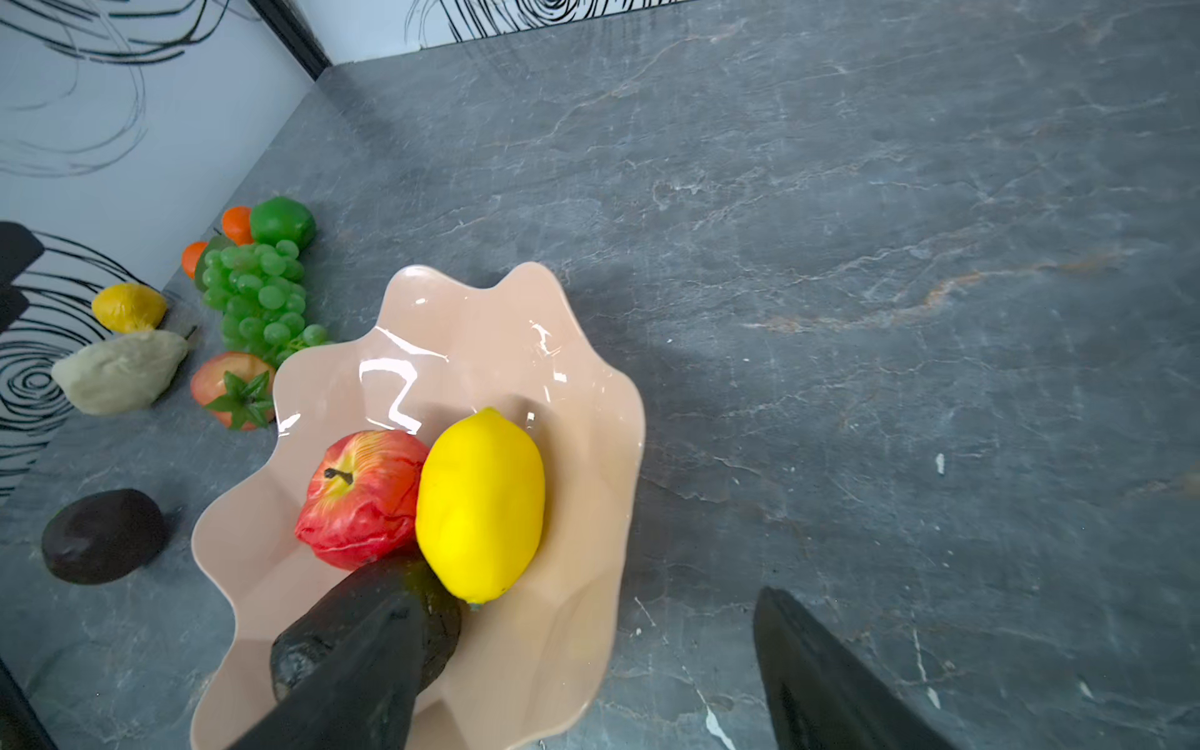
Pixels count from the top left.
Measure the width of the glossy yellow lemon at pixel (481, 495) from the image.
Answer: roughly 0.059 metres
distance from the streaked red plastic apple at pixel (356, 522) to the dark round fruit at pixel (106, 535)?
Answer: The distance is about 0.260 metres.
